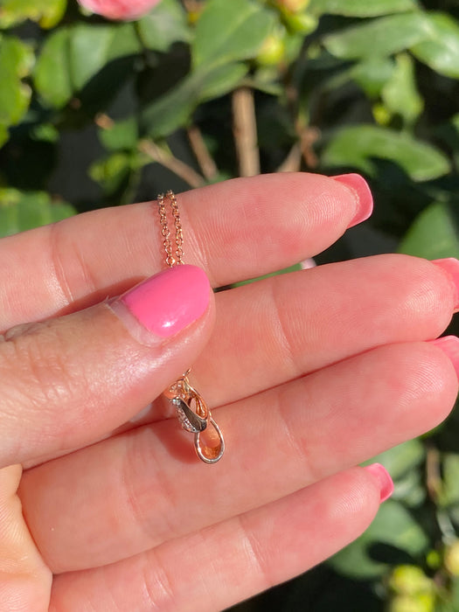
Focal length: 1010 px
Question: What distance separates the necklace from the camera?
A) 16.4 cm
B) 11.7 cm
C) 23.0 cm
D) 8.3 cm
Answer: A)

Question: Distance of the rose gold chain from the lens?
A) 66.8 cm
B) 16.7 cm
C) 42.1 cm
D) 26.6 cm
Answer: B)

